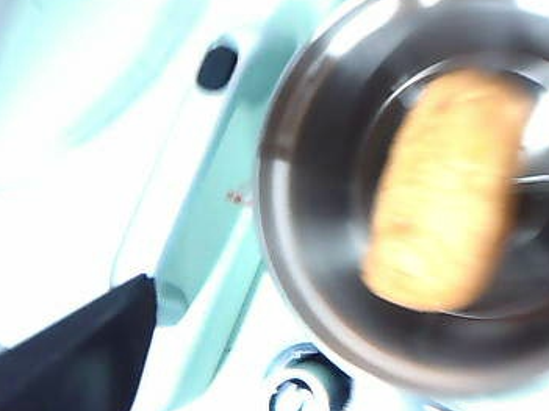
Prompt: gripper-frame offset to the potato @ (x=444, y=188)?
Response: right by 2.3cm, down by 4.1cm and forward by 12.4cm

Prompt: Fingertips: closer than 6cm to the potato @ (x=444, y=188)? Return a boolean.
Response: false

